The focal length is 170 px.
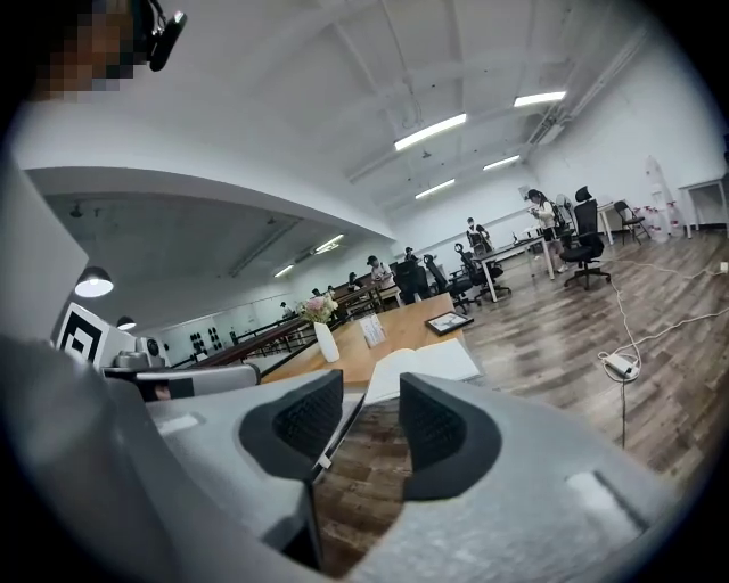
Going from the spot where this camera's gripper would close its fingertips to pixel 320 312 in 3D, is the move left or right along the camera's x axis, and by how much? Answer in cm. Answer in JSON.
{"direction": "left", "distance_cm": 21.4}

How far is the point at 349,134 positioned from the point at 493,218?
15.609 feet

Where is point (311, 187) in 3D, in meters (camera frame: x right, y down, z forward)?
(-0.804, -1.419, 2.163)

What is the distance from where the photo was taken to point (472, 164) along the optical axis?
4.140 metres

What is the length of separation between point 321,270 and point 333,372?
6361 mm

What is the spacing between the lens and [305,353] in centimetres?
109.0

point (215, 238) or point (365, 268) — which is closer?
point (215, 238)

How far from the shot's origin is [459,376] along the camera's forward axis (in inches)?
13.93

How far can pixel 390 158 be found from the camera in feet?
11.130

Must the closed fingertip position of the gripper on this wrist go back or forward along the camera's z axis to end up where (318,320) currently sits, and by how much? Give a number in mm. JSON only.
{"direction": "forward", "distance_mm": 675}

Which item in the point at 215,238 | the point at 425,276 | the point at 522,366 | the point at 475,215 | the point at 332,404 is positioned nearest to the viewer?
the point at 332,404

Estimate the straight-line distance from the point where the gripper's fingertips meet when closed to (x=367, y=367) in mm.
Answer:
551

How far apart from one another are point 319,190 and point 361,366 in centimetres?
254.8

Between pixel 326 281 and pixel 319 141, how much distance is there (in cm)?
444.1

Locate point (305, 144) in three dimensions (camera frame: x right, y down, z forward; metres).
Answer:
(-1.052, -2.415, 2.300)

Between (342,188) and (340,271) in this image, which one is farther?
(340,271)

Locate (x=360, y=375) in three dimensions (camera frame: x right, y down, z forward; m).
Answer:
(-0.028, 0.302, 0.559)

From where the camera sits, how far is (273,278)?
18.903 ft

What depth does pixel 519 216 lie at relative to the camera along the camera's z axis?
4053 millimetres

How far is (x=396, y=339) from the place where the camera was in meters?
0.765

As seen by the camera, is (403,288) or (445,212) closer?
(403,288)

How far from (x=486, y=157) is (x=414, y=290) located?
5100mm

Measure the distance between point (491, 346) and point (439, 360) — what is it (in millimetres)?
1555

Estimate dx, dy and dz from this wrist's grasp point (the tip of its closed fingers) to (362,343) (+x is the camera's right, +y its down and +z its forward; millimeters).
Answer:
(-25, 246, 798)

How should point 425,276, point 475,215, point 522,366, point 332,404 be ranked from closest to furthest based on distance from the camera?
point 332,404 → point 522,366 → point 425,276 → point 475,215

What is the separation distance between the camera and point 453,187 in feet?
16.121

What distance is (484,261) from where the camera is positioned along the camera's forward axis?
2457mm
